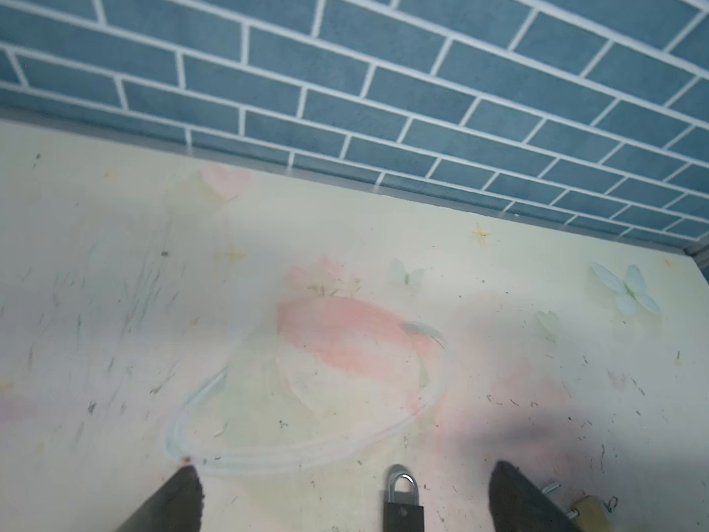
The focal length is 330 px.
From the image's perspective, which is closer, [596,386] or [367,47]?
[367,47]

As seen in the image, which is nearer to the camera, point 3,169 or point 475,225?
point 3,169

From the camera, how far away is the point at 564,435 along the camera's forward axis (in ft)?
1.163

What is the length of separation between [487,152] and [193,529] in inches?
18.63

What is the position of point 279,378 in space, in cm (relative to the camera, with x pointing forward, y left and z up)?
(29.1, 6.7, -9.4)

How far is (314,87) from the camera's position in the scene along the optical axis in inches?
14.52

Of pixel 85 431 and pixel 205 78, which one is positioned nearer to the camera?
pixel 85 431

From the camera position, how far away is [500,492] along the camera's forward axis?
3.37 inches

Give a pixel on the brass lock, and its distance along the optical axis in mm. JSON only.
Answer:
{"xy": [592, 514], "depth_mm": 310}

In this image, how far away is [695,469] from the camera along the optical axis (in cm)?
39.0

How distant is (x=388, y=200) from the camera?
0.449m

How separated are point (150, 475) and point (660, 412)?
558 millimetres

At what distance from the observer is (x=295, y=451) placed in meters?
0.265

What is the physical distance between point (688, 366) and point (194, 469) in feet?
2.074

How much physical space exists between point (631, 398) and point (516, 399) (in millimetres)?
173

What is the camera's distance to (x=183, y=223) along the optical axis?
337 millimetres

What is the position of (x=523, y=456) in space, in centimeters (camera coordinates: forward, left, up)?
(32.7, -16.6, -17.6)

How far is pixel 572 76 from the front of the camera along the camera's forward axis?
376 millimetres
